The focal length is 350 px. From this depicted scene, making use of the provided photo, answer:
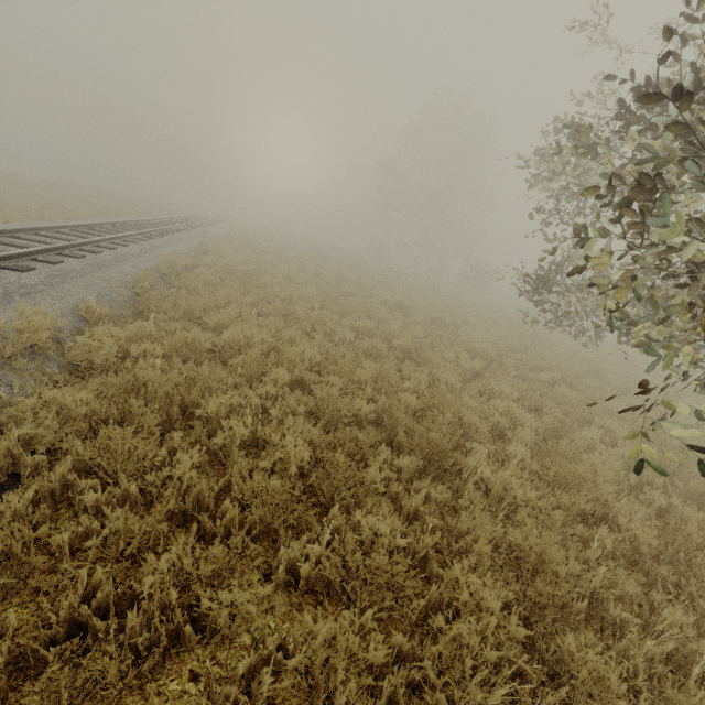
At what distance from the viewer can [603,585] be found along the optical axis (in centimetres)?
335

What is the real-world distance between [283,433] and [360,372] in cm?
267

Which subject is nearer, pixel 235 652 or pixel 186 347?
pixel 235 652

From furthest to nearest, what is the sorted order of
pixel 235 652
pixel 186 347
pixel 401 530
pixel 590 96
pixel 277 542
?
pixel 590 96
pixel 186 347
pixel 401 530
pixel 277 542
pixel 235 652

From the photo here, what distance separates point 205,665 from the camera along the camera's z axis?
7.79ft

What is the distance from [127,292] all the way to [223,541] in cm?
705

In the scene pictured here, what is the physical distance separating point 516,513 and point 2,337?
6.97 metres

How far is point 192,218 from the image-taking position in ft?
98.7

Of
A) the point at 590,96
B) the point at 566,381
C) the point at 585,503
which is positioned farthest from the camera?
the point at 566,381

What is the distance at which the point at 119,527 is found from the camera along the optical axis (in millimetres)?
2758

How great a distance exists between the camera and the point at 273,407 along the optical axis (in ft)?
18.1

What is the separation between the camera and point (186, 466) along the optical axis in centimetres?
339

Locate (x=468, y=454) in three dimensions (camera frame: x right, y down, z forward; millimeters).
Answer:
(1798, 1576, 5453)

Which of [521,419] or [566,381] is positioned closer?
[521,419]

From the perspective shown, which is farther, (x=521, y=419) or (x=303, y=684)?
(x=521, y=419)

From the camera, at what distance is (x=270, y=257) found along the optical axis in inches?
814

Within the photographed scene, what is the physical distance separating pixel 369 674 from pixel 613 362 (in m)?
16.7

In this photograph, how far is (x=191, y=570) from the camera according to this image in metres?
2.55

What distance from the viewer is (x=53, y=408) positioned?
3.74 m

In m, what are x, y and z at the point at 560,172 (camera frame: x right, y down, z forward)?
(4.59, -3.98, 7.79)
